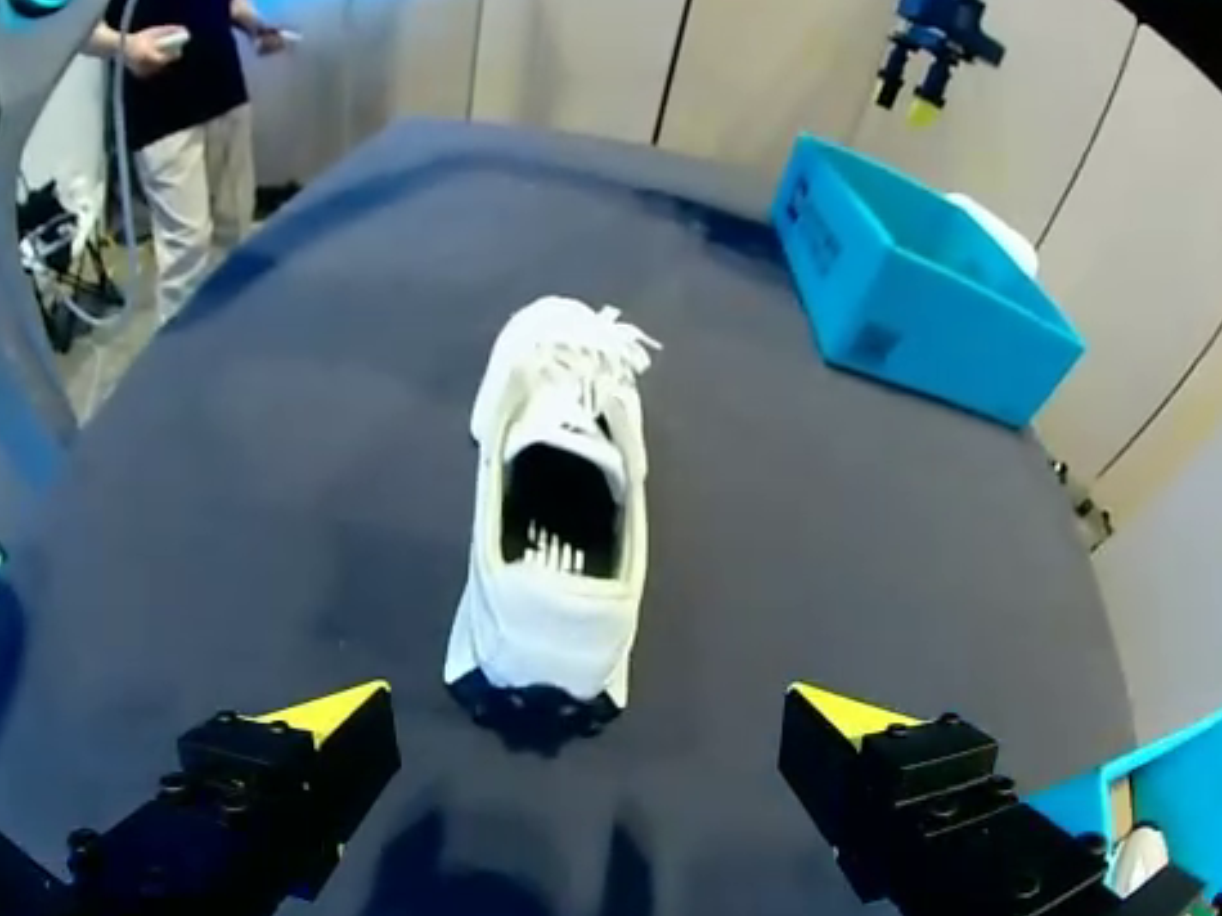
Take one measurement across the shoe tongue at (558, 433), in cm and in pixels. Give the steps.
Physical size: about 4.8 cm
Edges: (517, 420), (620, 454)
Size in the image = sqrt((620 - 517)^2 + (454 - 420)^2) = 108 px
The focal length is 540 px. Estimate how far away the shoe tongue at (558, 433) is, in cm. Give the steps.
Depth = focal length * physical size / size in the image = 540 * 4.8 / 108 = 24.0 cm
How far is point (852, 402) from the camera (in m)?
0.455
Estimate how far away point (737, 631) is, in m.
0.304
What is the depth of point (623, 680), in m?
0.263
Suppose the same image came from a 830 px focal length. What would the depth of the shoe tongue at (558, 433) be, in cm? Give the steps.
Depth = focal length * physical size / size in the image = 830 * 4.8 / 108 = 36.9 cm
